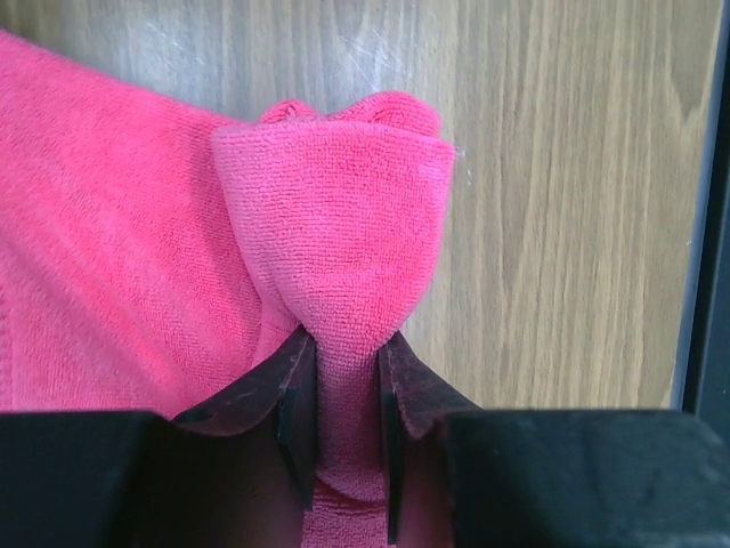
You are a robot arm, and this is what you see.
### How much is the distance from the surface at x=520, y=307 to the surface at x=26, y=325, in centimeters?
18.3 cm

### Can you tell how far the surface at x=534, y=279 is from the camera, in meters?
Looks like 0.200 m.

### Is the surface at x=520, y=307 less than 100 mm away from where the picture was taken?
Nope

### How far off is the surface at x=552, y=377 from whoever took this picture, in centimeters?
Looks like 21.1 cm.

